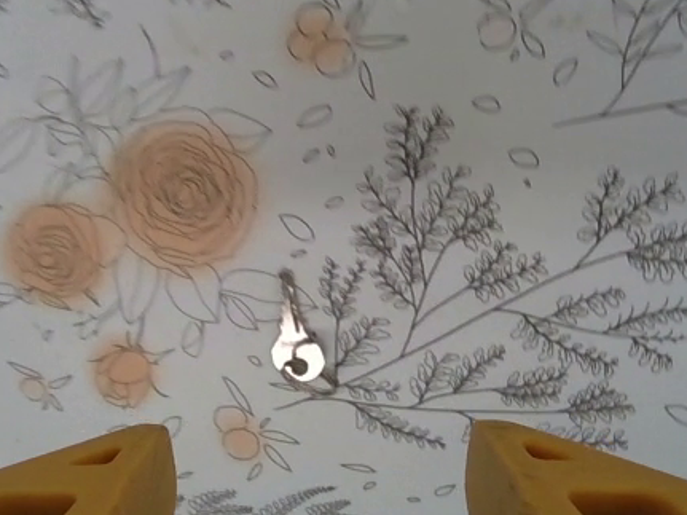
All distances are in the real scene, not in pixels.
**Question:** Can you estimate how far the spot at pixel (639, 203) is from the spot at pixel (427, 228)? A rough figure will do.
**Answer:** around 2 inches

**Question:** Estimate the true distance between the spot at pixel (82, 182) and the spot at pixel (230, 83). A rough figure will do.
**Answer:** around 2 inches

**Question:** Give me the range from the camera to the spot at pixel (230, 83). A rough figure will do.
**Answer:** around 6 inches

**Question:** camera to the spot at pixel (373, 305) distance pls
A rough figure will do.
**Answer:** around 6 inches

**Question:** What's the depth of the spot at pixel (82, 182) in this frame? A rough figure will do.
**Answer:** around 6 inches

**Question:** Depth of the spot at pixel (639, 203) from the viewer? A rough figure will do.
**Answer:** around 6 inches

